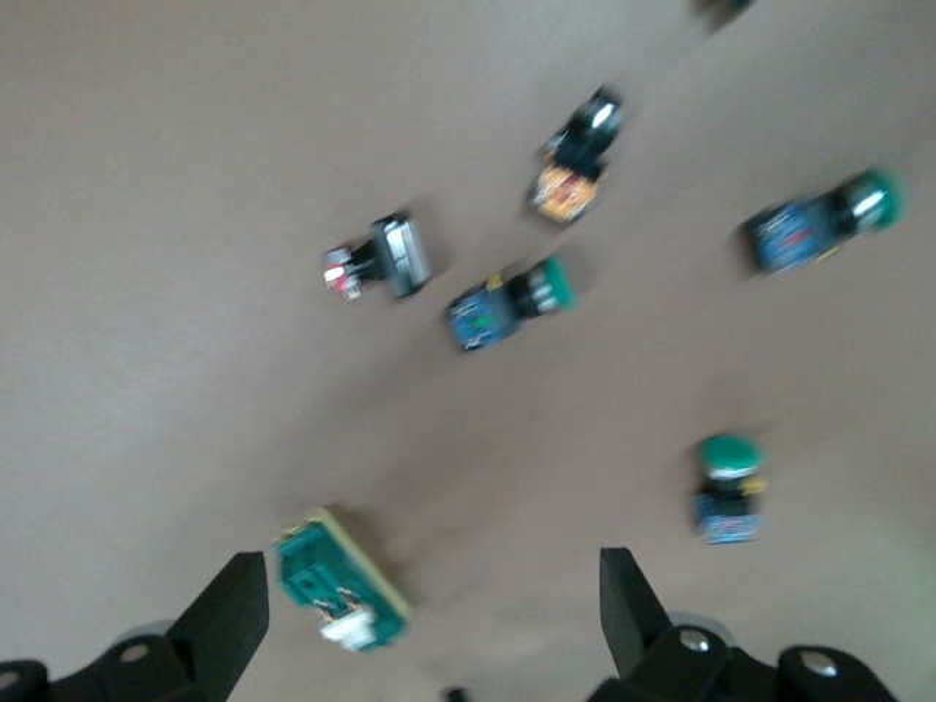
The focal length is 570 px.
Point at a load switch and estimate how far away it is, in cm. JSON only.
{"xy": [341, 585], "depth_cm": 41.9}
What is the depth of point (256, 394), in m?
0.416
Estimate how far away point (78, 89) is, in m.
0.351
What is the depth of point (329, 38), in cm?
33.8
